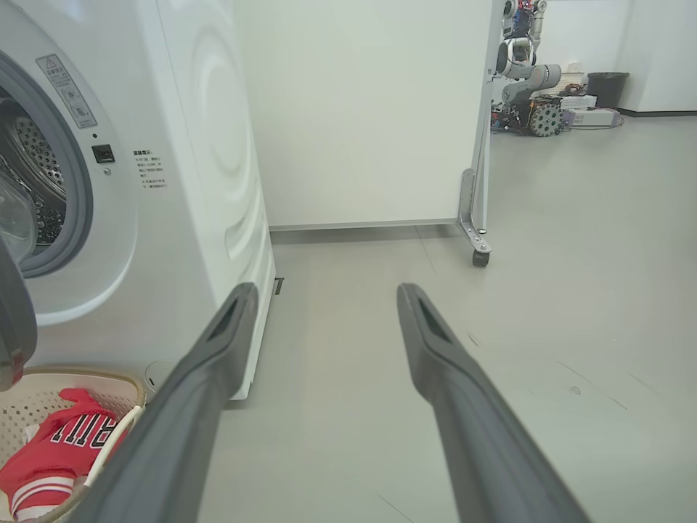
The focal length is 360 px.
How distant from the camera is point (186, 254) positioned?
0.461 metres

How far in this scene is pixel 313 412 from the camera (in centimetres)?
62.7

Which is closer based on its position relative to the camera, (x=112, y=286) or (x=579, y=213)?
(x=112, y=286)

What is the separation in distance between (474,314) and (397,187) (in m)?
0.457

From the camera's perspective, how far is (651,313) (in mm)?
807

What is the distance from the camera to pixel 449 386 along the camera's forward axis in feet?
0.256

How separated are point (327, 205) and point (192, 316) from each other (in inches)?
27.10

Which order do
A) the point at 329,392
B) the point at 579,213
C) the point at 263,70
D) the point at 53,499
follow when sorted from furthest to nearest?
the point at 579,213 → the point at 263,70 → the point at 329,392 → the point at 53,499

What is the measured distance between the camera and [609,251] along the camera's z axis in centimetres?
105.2

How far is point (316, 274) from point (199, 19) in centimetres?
68.1

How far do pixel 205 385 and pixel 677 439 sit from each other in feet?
2.452

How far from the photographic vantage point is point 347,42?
91.6 cm

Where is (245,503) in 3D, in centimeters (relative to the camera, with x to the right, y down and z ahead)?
(-15.1, 35.8, 48.6)

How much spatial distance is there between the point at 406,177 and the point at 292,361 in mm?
647

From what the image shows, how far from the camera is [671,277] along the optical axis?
0.922 metres

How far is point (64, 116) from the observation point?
388 mm

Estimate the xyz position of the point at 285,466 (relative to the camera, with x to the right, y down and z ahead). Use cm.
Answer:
(-10.0, 32.7, 53.6)

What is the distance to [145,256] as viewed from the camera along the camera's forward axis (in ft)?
1.495

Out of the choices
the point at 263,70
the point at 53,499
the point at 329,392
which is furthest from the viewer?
the point at 263,70

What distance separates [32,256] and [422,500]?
65.8cm

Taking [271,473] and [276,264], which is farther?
[276,264]

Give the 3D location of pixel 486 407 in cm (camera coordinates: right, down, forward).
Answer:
(2.7, 2.9, 7.1)

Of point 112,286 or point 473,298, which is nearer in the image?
point 112,286
